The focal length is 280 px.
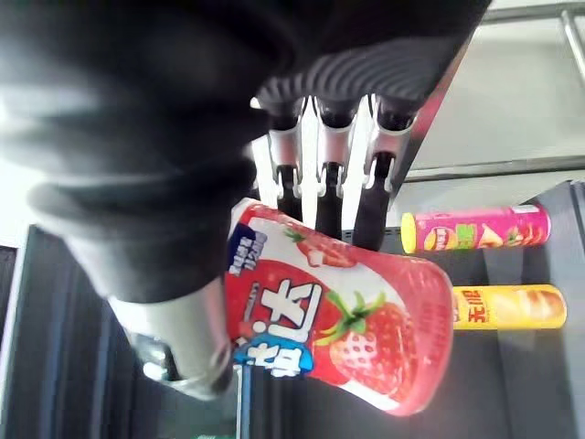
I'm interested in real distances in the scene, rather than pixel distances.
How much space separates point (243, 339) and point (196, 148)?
2.62 inches

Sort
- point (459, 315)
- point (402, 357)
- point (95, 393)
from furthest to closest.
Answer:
point (95, 393), point (459, 315), point (402, 357)

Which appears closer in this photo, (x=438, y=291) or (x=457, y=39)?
(x=457, y=39)

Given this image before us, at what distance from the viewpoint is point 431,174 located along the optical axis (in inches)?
27.62

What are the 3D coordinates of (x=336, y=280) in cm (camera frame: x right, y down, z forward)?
(1.8, 1.8, 9.7)

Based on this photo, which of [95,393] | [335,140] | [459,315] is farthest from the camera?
[95,393]

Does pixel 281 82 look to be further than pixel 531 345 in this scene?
No

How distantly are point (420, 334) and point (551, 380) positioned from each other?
1.843ft

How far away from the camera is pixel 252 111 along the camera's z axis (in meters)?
0.057

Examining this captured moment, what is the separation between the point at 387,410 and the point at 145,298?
0.292 ft

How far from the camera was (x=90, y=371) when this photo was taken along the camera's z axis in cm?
73.4

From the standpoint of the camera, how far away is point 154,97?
43 mm

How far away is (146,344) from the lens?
0.235ft

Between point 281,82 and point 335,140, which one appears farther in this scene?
point 335,140

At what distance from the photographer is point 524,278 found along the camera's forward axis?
1.653ft

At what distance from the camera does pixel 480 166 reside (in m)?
0.671

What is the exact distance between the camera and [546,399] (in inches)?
17.83

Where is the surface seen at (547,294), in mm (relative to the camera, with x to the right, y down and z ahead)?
(406, 99, 426)

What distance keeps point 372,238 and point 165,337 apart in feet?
0.344

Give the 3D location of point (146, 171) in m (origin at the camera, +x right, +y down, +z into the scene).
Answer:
(-0.024, -0.010, 0.048)

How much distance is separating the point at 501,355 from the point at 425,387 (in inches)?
26.21

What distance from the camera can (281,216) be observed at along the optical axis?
11.0cm

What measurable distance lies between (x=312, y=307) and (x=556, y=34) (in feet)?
3.516
